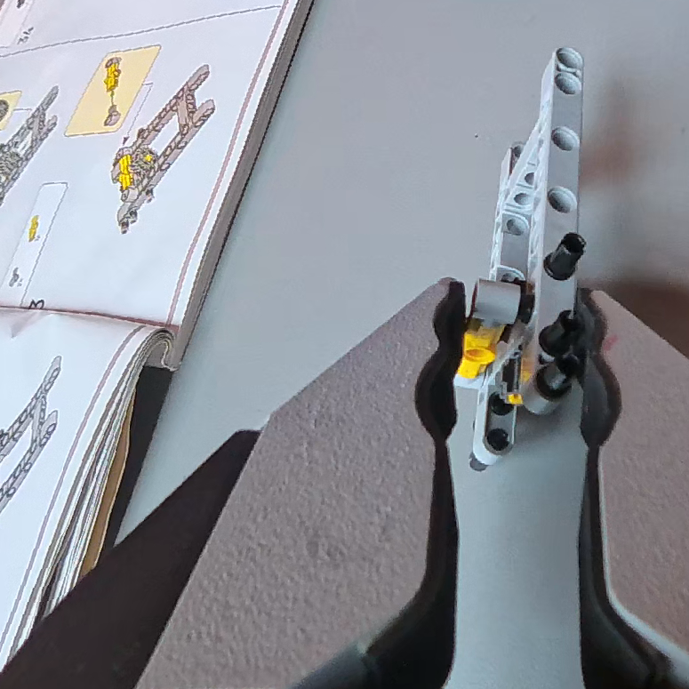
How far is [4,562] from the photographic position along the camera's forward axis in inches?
9.22

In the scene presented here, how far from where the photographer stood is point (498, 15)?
22.0cm

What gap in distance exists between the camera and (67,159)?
312 mm

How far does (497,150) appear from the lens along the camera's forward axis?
0.654ft

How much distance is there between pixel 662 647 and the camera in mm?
62

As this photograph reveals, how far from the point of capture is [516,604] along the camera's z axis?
0.491 ft
